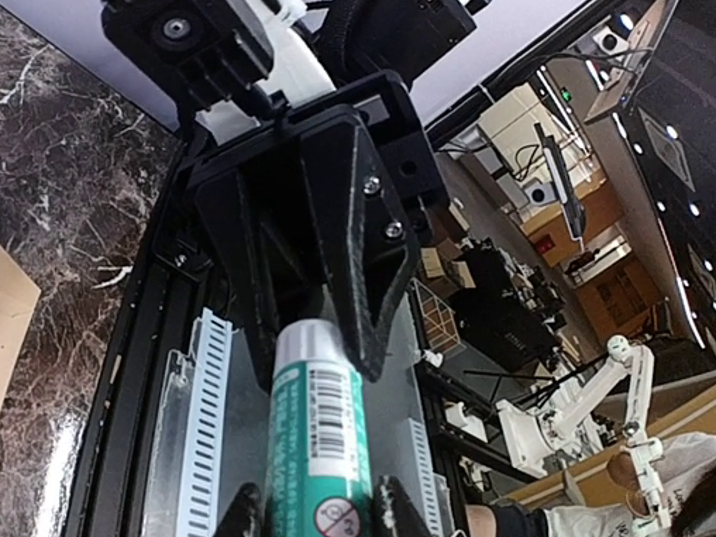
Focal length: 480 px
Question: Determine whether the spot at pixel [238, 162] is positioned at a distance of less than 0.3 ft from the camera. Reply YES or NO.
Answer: NO

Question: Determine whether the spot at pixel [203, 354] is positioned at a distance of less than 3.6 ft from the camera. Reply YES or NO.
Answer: YES

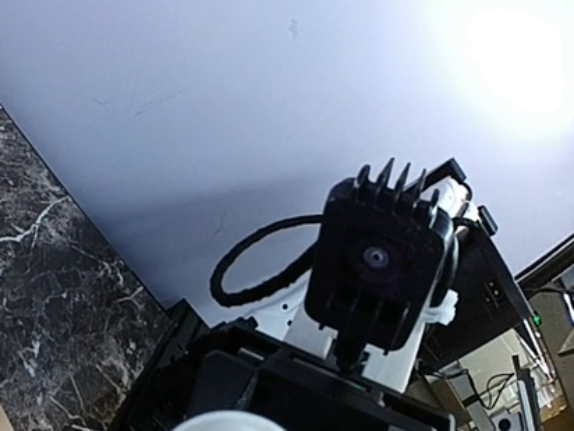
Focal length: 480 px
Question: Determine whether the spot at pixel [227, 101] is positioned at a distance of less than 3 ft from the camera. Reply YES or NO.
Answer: YES

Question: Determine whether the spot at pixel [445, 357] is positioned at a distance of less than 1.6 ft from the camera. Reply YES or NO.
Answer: YES

